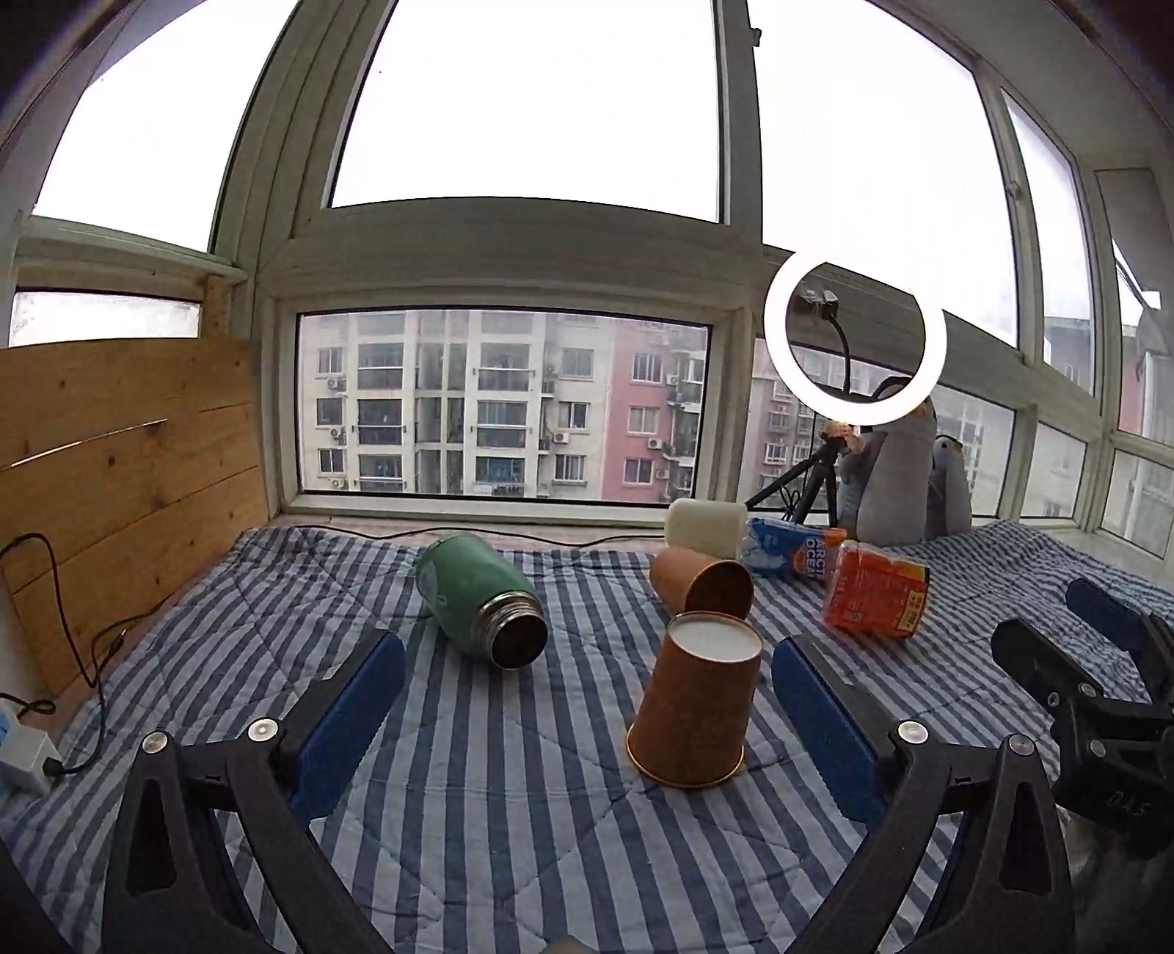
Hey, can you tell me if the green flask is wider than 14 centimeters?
No
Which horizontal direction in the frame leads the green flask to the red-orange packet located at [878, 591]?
Right
